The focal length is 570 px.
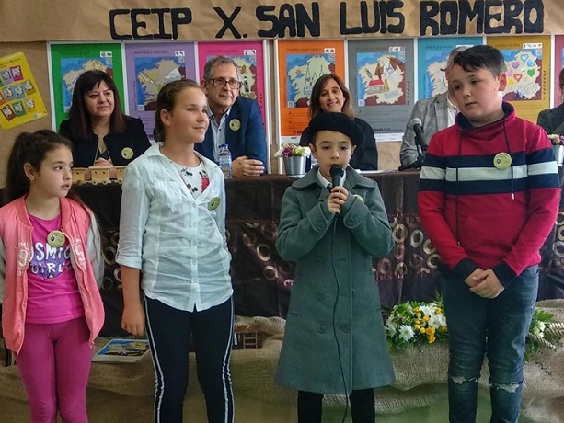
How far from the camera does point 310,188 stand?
179 cm

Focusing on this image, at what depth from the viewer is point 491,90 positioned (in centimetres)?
171

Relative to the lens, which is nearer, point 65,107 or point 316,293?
point 316,293

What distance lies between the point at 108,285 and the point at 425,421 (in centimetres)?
146

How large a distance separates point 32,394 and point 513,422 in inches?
59.8

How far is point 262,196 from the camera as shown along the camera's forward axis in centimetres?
254

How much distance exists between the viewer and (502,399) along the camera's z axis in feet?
5.92

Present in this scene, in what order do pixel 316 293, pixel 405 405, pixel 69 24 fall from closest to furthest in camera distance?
pixel 316 293 < pixel 405 405 < pixel 69 24

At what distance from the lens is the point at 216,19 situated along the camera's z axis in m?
3.69

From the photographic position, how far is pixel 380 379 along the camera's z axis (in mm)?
1727

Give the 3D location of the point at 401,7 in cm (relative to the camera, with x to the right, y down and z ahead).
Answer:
(78, -133, 375)

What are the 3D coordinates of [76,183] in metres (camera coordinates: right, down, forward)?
(-0.88, -0.12, 2.46)

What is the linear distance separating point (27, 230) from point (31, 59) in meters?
2.30

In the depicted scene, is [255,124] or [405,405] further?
[255,124]

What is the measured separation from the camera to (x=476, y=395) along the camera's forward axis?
1856 mm

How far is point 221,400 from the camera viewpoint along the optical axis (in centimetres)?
182

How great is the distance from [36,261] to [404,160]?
2015 millimetres

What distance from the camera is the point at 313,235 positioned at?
5.45ft

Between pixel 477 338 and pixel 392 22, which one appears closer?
pixel 477 338

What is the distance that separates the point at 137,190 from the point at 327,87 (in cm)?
156

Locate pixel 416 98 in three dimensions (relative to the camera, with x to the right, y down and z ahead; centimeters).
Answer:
(91, -76, 389)

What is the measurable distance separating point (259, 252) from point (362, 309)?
92cm

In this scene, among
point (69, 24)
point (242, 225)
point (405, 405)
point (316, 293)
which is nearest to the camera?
point (316, 293)
